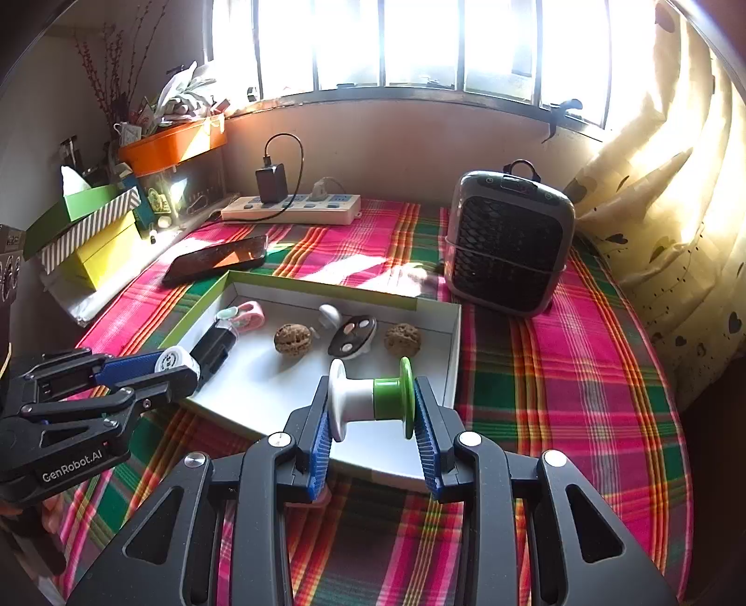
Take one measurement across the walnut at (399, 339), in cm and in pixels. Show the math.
True size ≈ 2.9 cm
Edges: (384, 339), (421, 340)
Size in pixels = √((421 − 384)² + (340 − 339)²) = 37 px
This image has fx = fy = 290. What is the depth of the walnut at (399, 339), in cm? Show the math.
Distance = focal length × true size ÷ size in pixels = 290 × 2.9 ÷ 37 = 22.7 cm
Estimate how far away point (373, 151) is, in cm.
48.2
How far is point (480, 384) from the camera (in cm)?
21.7
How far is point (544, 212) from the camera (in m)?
0.19
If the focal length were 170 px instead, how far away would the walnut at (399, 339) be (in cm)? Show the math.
Distance = focal length × true size ÷ size in pixels = 170 × 2.9 ÷ 37 = 13.3 cm
